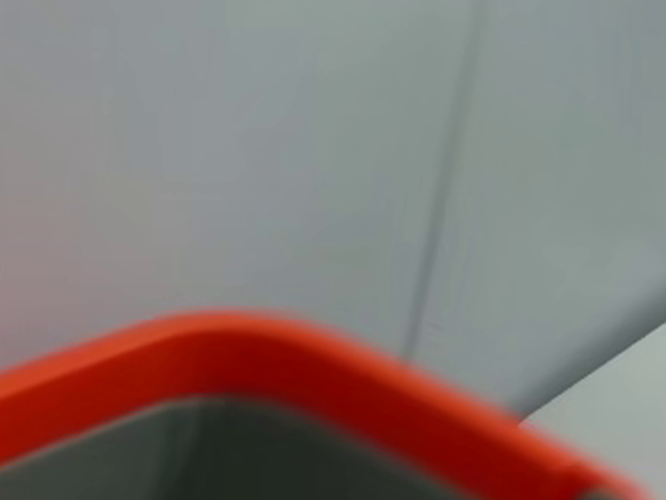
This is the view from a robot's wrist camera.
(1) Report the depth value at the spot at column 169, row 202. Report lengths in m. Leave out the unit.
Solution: 0.426
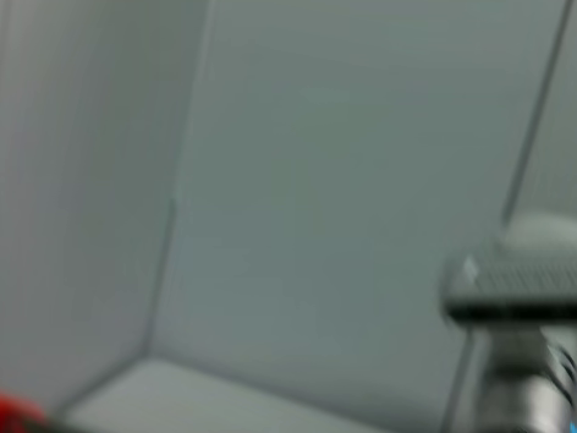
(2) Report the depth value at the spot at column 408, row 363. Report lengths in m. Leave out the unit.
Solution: 0.907
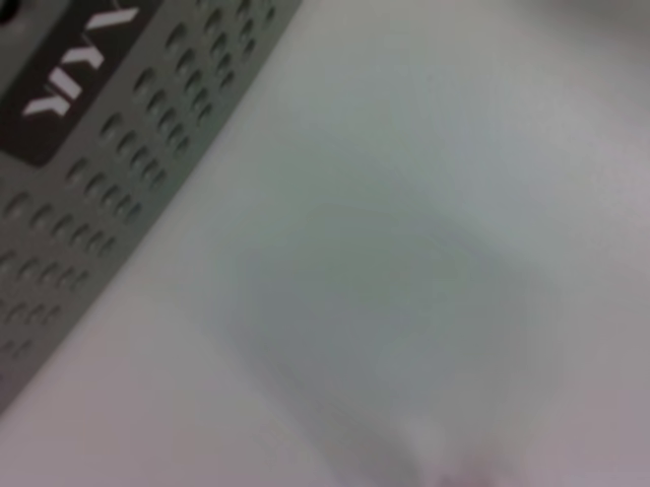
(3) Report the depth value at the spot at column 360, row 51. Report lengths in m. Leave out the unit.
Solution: 0.199
